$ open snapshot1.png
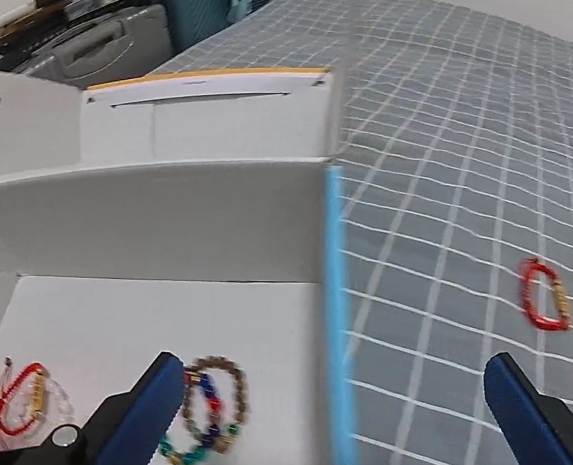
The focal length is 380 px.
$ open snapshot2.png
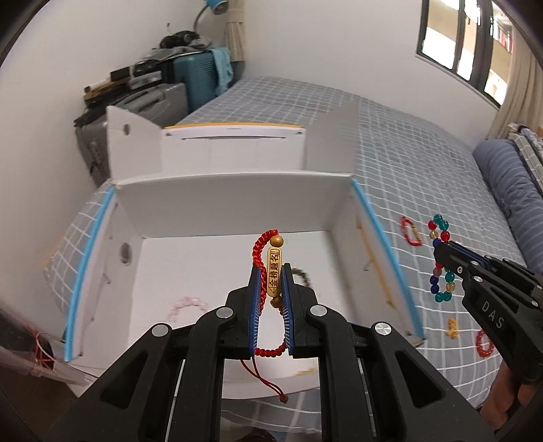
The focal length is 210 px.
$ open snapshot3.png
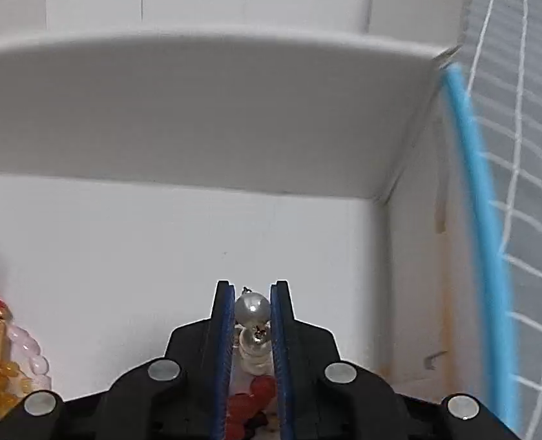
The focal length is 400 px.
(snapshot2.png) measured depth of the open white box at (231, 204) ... 28 centimeters.
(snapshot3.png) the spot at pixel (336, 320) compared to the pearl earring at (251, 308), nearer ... The pearl earring at (251, 308).
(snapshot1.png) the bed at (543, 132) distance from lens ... 49 centimeters.
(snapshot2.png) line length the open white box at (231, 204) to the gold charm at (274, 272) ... 18 centimeters.
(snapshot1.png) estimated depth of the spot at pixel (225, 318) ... 29 centimeters.
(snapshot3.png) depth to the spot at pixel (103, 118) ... 20 centimeters.
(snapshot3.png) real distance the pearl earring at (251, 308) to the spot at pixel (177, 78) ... 11 centimeters.
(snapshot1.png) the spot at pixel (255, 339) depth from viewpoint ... 27 centimeters.
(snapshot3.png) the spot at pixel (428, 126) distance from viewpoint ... 17 centimeters.
